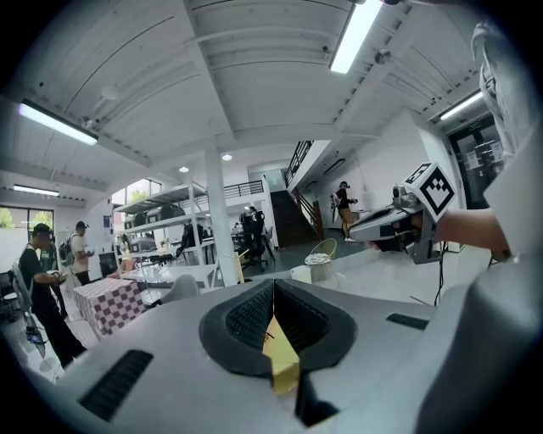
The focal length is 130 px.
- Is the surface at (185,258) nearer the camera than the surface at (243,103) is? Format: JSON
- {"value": false}
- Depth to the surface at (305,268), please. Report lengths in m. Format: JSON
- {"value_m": 1.81}
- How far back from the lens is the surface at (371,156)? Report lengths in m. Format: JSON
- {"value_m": 2.66}
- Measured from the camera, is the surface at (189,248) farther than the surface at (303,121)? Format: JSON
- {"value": false}
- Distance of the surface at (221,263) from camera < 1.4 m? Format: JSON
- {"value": false}
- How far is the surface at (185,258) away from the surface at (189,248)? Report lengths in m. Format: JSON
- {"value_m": 3.45}
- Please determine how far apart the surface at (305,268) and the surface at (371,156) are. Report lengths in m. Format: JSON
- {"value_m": 3.23}
